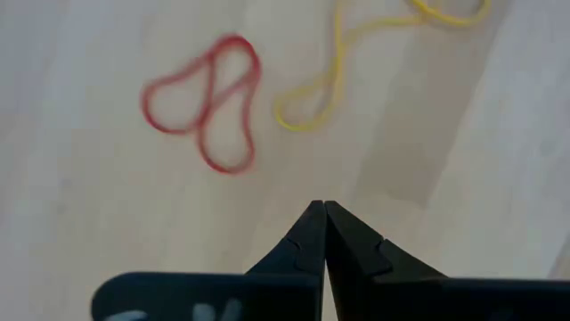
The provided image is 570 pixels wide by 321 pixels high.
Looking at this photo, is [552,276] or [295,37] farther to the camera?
[552,276]

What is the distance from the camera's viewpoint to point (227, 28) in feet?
0.529

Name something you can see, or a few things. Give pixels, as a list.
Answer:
- red rubber band (207,106)

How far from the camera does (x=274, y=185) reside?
0.172 m

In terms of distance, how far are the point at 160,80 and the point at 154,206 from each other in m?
0.073

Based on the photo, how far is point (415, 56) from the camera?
165 mm

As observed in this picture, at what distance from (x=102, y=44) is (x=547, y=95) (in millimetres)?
260

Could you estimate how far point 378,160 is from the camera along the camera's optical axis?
0.172 m

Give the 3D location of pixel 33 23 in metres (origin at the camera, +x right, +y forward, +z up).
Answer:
(-0.141, 0.158, 0.077)

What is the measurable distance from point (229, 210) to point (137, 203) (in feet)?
0.179

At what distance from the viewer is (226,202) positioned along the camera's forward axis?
0.565 feet

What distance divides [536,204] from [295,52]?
0.575ft

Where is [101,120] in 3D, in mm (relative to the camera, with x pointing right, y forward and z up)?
(-107, 165, 25)

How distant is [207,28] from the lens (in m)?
0.161

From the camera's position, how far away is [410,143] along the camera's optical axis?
0.561 feet

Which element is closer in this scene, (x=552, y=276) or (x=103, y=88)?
(x=103, y=88)

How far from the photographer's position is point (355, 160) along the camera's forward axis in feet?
0.562
